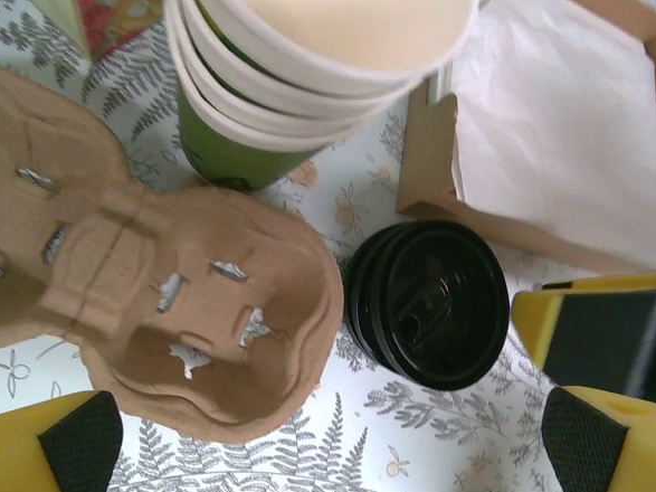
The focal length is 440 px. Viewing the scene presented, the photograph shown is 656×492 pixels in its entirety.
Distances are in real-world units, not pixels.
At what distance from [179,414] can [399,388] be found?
0.142 meters

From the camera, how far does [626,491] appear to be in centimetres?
7.0

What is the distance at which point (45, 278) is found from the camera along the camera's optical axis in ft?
0.674

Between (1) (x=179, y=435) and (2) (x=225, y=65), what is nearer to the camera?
(2) (x=225, y=65)

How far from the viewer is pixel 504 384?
0.302m

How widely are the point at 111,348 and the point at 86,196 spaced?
3.23 inches

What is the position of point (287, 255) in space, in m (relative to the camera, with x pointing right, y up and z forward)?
(-0.020, -0.005, 0.218)

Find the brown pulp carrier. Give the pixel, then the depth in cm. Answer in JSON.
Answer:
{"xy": [184, 306], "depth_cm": 22.8}

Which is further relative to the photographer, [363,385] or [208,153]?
[363,385]

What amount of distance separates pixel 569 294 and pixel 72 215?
0.233 m

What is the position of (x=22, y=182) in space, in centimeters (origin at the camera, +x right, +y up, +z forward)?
(-14.8, 3.1, 20.8)

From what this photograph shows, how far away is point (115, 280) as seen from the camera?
18.0cm

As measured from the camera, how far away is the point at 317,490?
24.1 cm

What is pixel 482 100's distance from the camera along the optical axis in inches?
11.01

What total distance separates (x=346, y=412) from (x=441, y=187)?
0.465 ft

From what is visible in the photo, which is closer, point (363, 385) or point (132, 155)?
point (132, 155)

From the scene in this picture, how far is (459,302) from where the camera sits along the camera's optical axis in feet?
0.866

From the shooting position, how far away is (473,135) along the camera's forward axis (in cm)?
26.2
